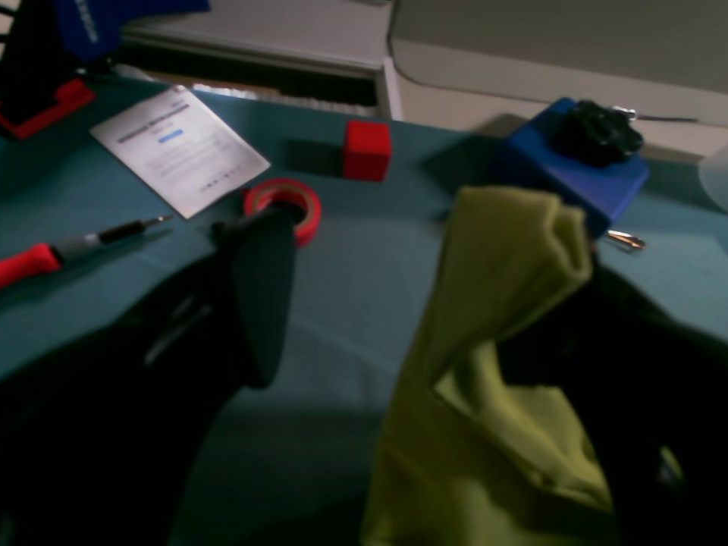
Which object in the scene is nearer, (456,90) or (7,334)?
(7,334)

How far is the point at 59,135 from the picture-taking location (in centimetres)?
28.6

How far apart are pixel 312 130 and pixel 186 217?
0.367 feet

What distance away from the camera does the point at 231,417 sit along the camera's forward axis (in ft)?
0.718

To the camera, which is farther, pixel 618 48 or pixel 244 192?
pixel 618 48

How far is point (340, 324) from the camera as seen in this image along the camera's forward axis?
249 millimetres

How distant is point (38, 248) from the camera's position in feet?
0.774

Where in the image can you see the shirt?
(503, 303)

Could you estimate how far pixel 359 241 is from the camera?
0.278m

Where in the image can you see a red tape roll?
(283,208)

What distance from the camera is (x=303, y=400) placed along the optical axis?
227mm

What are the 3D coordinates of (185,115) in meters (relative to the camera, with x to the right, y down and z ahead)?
(-0.125, -0.111, 0.307)

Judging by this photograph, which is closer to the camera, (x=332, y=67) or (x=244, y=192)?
(x=244, y=192)

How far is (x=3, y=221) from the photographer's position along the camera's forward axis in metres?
0.253

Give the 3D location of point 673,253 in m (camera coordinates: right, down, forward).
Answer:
(0.249, -0.016, 0.308)

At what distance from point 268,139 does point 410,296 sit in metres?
0.155

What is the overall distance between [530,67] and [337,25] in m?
0.186

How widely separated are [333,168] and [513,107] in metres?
0.208

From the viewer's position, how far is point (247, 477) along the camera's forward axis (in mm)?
207
